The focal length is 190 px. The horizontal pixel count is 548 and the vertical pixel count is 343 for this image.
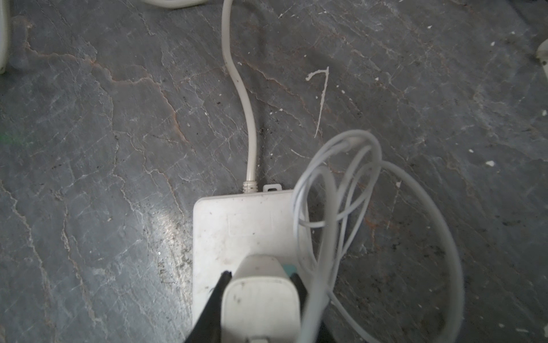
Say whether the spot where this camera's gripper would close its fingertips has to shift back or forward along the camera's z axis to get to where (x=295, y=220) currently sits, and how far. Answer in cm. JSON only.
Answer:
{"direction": "forward", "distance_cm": 3.8}

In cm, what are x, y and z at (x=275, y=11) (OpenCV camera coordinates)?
(1.4, -15.8, 20.3)

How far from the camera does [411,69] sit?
18.0 cm

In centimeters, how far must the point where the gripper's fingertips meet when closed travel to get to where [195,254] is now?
5.5

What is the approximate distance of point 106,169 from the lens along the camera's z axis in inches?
6.77

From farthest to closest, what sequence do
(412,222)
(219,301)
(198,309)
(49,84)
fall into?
1. (49,84)
2. (412,222)
3. (198,309)
4. (219,301)

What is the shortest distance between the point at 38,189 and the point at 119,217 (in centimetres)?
8.3

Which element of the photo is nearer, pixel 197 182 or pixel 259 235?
pixel 259 235

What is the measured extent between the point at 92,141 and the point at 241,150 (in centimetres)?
14.1

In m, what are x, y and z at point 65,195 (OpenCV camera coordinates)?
(-0.173, 0.020, 0.168)

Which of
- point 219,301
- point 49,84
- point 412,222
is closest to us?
point 219,301

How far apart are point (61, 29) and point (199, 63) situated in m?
0.166

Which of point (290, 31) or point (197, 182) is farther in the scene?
point (290, 31)

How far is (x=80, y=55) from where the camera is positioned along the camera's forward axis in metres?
0.202

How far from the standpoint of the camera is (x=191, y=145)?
173 millimetres

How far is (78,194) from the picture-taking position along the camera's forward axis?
168 mm

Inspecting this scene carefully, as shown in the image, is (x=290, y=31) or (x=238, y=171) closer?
(x=238, y=171)

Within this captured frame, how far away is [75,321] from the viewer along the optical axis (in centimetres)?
14.5

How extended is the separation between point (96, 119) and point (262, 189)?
6.74 inches

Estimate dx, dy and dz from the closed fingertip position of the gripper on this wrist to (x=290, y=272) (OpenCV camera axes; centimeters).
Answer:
(2.0, 1.1, 2.9)

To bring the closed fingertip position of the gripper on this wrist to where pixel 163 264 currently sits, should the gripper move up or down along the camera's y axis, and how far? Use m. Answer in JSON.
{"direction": "down", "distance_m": 0.019}

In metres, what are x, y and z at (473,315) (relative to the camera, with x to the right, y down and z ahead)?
(0.149, 0.095, 0.135)

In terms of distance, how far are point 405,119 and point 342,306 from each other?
0.505ft

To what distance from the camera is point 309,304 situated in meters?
0.071

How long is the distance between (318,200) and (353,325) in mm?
85

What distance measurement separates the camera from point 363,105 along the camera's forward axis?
0.572 feet

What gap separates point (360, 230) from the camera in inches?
5.94
